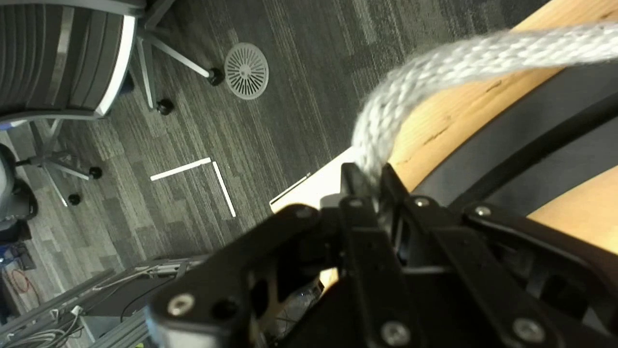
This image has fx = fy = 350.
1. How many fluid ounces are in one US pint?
16 US fluid ounces
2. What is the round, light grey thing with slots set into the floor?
It looks like a round vent or grille cover in the floor.
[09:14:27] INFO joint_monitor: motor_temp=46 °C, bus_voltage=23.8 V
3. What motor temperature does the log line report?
The log line reports a motor temperature of 46 °C.
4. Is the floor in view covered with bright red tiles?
No, the floor has a grey, streaky carpet-like covering.
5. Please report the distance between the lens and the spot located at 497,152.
Approx. 0.245 m.
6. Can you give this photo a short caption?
Robot gripper holding a white rope above an office floor
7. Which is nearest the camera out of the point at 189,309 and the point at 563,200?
The point at 189,309.
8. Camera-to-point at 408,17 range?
Approx. 1.191 m.
